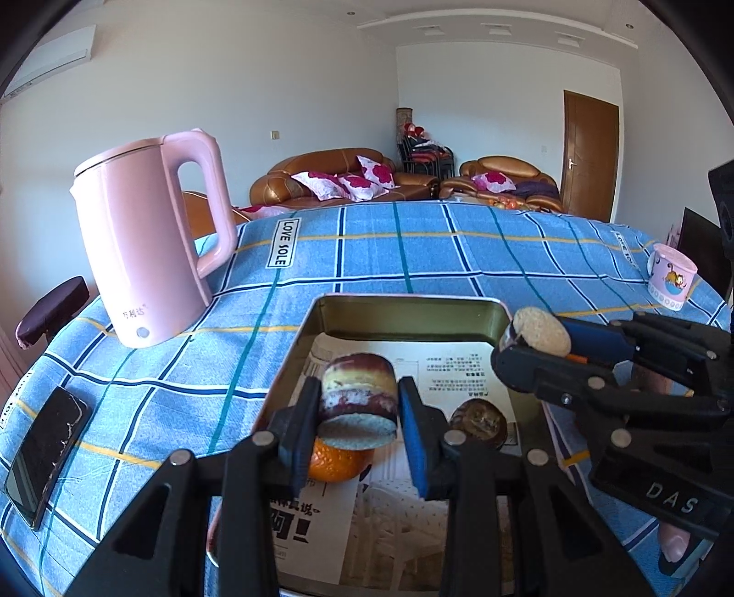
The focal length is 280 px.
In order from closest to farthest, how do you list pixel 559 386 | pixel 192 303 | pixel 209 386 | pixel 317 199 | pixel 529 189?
pixel 559 386 → pixel 209 386 → pixel 192 303 → pixel 317 199 → pixel 529 189

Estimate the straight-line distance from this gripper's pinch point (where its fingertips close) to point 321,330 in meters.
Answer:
0.111

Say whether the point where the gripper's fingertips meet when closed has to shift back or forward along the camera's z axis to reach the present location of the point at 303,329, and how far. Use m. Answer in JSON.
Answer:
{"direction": "forward", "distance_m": 0.056}

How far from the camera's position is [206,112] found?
61.31 inches

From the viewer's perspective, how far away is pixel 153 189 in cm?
20.0

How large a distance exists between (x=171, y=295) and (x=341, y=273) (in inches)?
7.71

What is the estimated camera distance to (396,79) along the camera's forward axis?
321.0 centimetres

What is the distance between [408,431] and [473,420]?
0.071m

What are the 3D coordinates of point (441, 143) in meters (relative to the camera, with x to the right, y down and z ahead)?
(1.243, -2.557, 3.523)

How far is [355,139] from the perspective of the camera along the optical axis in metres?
3.059

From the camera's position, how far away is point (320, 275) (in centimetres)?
32.3

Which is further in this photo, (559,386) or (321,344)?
(321,344)

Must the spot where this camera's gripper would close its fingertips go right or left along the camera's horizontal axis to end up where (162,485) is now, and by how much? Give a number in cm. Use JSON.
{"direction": "left", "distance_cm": 5.2}

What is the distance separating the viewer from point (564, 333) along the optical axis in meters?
0.105

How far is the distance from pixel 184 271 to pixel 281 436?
26.0 centimetres

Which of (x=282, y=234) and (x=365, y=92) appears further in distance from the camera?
(x=365, y=92)

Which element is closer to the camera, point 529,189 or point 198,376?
point 198,376

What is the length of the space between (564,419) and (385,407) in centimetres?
15.2

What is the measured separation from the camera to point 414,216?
379 mm

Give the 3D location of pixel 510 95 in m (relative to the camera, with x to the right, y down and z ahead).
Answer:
(2.113, -3.029, 2.568)

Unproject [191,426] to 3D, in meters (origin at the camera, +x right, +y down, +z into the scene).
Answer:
(-0.121, 0.081, 0.165)

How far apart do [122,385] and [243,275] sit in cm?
20.3

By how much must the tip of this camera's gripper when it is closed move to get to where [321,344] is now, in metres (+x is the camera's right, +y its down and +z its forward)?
(-0.030, -0.010, 0.098)

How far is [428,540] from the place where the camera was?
0.342 ft

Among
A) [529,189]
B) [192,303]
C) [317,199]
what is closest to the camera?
[192,303]

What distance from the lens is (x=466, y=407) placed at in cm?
14.8

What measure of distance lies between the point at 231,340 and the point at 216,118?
2386mm
